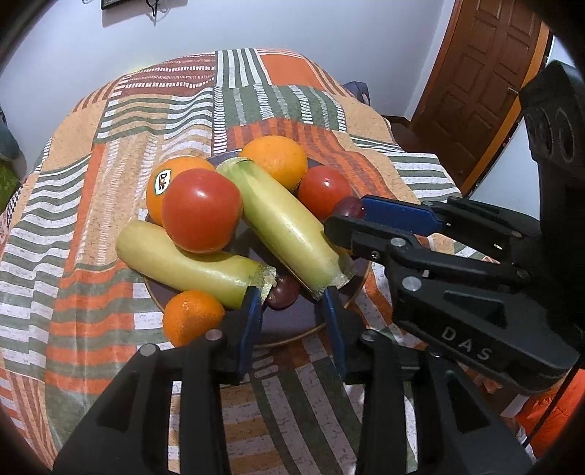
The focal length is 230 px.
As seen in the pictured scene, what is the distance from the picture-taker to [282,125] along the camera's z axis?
0.276m

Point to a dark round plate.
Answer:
(293, 325)

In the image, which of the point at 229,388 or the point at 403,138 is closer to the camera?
the point at 229,388

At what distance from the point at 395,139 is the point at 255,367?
1.927m

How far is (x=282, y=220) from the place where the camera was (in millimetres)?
137

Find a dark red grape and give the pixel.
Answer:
(283, 289)

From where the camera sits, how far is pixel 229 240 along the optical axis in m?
0.125

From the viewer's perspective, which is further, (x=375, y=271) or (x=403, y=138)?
(x=403, y=138)

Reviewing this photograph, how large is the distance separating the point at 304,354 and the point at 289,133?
262 millimetres

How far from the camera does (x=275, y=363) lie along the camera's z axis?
13.1 cm

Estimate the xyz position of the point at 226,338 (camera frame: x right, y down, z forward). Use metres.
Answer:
(-0.026, 0.040, 0.077)

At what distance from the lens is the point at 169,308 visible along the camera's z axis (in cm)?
10.1

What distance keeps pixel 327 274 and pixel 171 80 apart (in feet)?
1.405

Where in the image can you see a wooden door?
[476, 84]

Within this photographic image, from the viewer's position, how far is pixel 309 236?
0.443 feet

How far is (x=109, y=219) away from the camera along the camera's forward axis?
170mm

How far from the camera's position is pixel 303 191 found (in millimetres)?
171

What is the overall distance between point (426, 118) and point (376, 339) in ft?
7.157

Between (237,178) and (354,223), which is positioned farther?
(237,178)

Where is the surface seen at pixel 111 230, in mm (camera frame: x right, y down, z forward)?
(-177, -5, 167)
